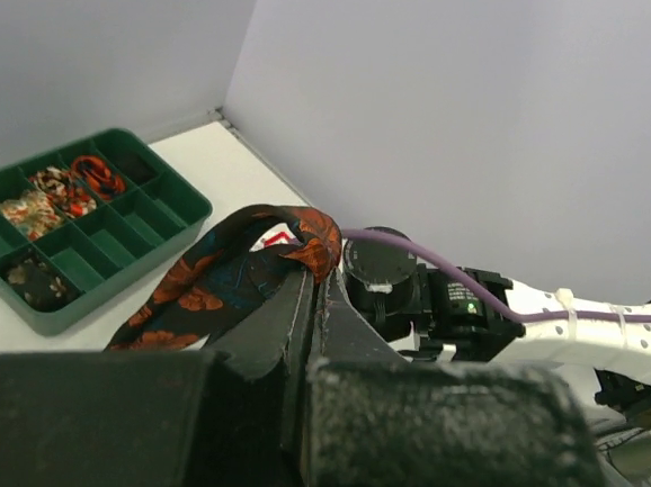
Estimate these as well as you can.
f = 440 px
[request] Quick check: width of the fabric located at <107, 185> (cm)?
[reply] The real-world width of the fabric located at <107, 185> is close to 4.7 cm.
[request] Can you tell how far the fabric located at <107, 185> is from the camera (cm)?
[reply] Relative to the camera, the fabric located at <107, 185> sits at a depth of 72.8 cm.
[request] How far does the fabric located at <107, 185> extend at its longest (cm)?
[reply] End to end, the fabric located at <107, 185> spans about 8.8 cm.
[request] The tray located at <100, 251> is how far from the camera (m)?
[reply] From the viewpoint of this photo, the tray located at <100, 251> is 0.634 m away.
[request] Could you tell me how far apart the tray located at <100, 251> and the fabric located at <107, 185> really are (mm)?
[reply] The direct distance between the tray located at <100, 251> and the fabric located at <107, 185> works out to 145 mm.
